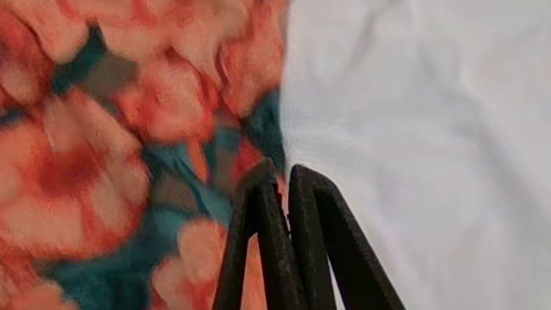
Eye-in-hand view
what depth is the spot at (478, 73) at
Roughly is fine. The estimated depth of the spot at (478, 73) from the camera is 14 inches.
From this vantage point, how far off is the spot at (50, 168)? Roughly is fine. The spot at (50, 168) sits 13 inches from the camera.
distance camera the spot at (200, 77)
Roughly is fine. The z-distance from the camera to the spot at (200, 77) is 14 inches.
Using depth, how far is the spot at (50, 168) from the spot at (478, 73)? Roughly is fine. The direct distance between the spot at (50, 168) and the spot at (478, 73) works out to 10 inches.
Depth reading at the spot at (515, 126)? Roughly is fine. The camera sees the spot at (515, 126) at a depth of 13 inches.
